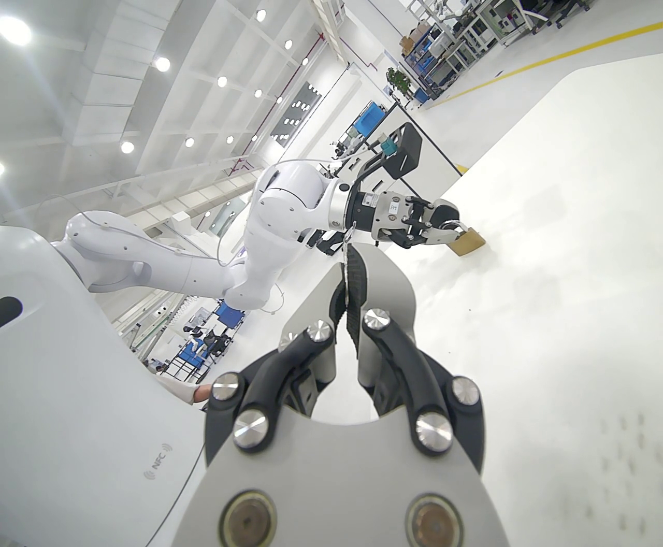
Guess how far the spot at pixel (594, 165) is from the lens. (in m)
The spot at pixel (594, 165) sits about 0.3 meters away.
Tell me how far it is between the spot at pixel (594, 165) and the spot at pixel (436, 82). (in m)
They're about 6.1 meters apart.
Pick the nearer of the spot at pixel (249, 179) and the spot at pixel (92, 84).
The spot at pixel (92, 84).
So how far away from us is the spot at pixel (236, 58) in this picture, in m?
Around 3.9 meters.
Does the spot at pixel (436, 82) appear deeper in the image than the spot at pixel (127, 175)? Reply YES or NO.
YES
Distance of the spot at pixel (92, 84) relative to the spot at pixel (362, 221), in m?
3.8 meters
